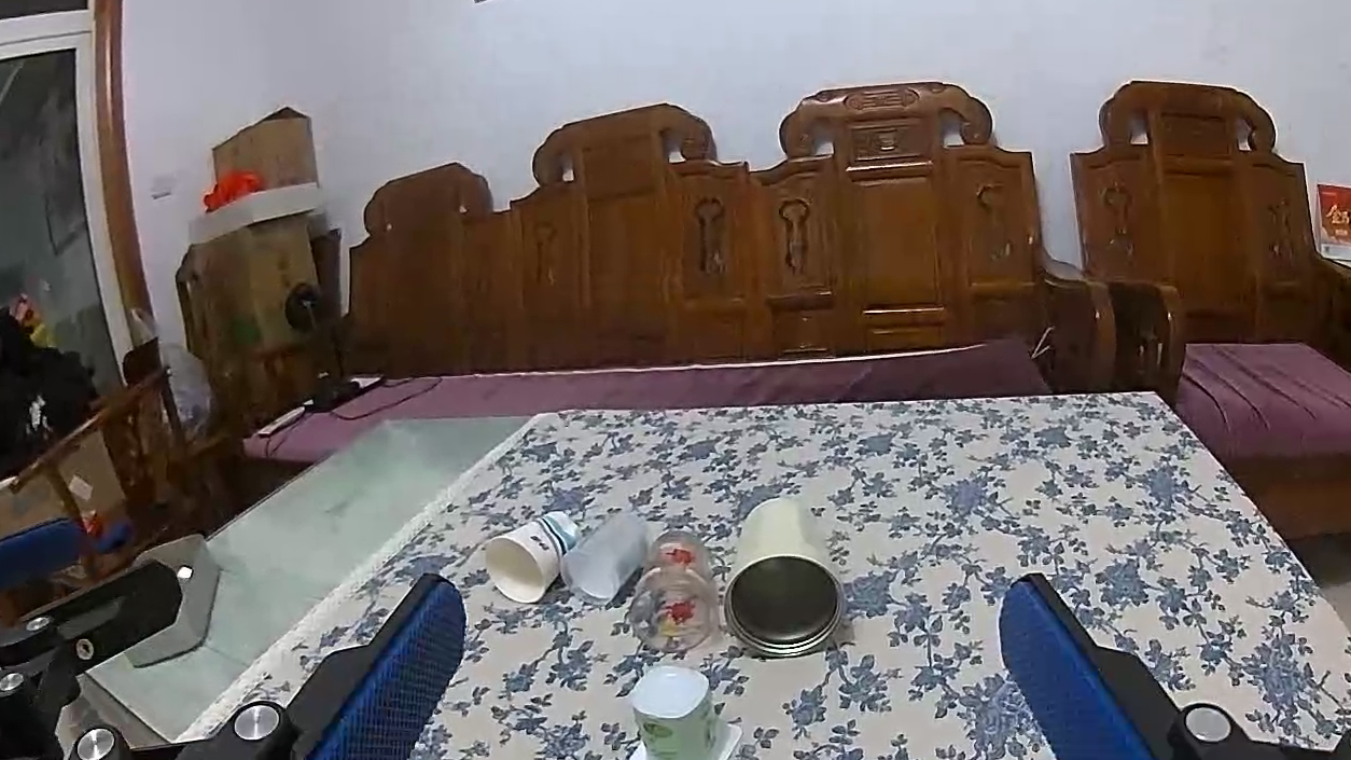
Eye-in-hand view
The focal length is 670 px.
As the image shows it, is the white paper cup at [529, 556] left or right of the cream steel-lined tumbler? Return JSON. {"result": "left"}
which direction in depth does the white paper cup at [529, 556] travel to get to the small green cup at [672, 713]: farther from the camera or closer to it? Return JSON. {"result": "closer"}
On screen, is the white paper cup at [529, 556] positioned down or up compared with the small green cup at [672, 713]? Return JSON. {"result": "up"}
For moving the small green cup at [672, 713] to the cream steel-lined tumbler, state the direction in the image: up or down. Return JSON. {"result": "up"}
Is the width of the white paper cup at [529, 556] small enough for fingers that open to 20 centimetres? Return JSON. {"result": true}
